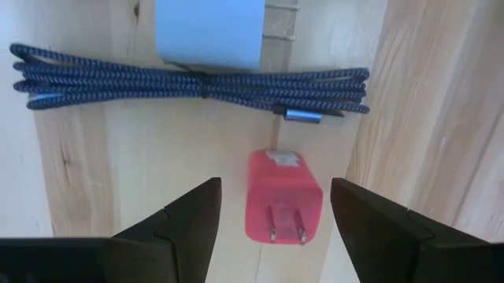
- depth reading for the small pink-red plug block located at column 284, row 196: 112 millimeters.
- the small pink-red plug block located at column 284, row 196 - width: 34 millimeters.
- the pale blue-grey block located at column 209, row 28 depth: 102 millimeters.
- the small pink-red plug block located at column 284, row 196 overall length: 49 millimeters.
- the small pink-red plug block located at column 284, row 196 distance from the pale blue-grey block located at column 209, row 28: 77 millimeters.
